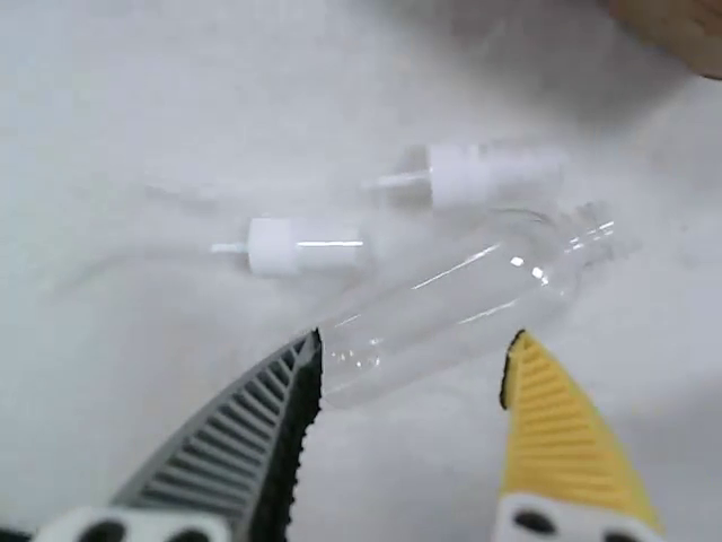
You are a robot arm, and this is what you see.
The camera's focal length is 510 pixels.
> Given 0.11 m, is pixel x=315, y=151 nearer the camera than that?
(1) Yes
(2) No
(2) No
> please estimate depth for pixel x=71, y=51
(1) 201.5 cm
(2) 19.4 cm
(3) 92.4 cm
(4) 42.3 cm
(2) 19.4 cm
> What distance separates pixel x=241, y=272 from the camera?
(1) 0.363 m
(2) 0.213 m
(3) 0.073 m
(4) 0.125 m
(2) 0.213 m
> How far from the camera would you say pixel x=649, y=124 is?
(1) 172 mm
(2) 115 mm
(1) 172 mm
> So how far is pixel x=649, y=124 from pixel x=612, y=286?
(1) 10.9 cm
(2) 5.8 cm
(2) 5.8 cm
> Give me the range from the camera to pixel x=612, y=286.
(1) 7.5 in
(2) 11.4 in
(1) 7.5 in
